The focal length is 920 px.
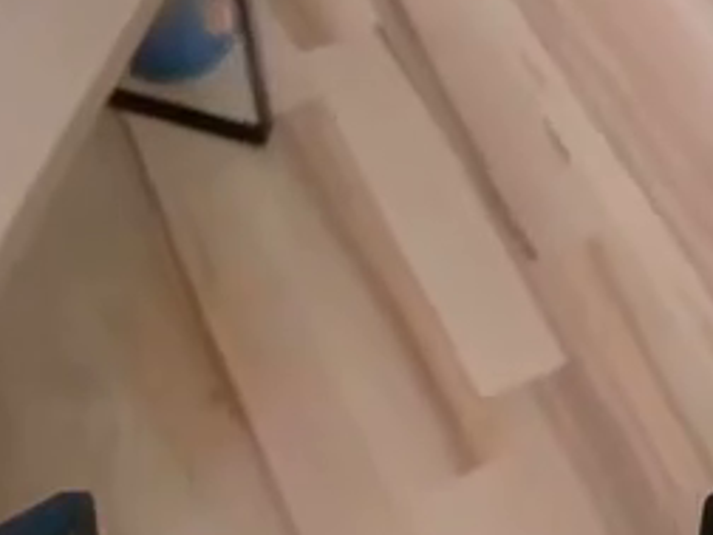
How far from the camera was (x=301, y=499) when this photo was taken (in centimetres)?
36.8

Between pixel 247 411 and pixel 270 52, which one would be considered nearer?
pixel 247 411

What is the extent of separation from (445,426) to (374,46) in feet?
0.682

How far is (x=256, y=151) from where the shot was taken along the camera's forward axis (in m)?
0.455

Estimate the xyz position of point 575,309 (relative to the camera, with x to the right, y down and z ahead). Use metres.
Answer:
(0.096, 0.019, 0.406)

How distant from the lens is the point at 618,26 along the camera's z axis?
0.484m

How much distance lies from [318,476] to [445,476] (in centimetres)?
5.2

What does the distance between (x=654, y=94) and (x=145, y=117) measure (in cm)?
25.1

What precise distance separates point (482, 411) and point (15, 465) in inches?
7.85

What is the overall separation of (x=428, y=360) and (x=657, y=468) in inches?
4.08

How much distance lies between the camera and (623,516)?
0.360m

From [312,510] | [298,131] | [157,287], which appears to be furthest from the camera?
[298,131]

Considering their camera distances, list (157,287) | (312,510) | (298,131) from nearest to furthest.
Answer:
(312,510) < (157,287) < (298,131)

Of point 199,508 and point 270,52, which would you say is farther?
point 270,52

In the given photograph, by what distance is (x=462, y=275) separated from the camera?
16.39 inches

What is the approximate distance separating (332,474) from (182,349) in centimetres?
8.9

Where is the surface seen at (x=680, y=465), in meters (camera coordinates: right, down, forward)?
(0.131, 0.081, 0.369)

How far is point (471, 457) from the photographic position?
1.227ft

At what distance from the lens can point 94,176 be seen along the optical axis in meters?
0.453

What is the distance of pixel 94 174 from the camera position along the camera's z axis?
453 mm

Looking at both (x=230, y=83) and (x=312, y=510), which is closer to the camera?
(x=312, y=510)

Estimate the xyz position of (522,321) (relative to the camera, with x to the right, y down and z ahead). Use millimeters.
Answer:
(72, 24, 404)

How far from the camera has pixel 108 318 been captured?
1.355 ft
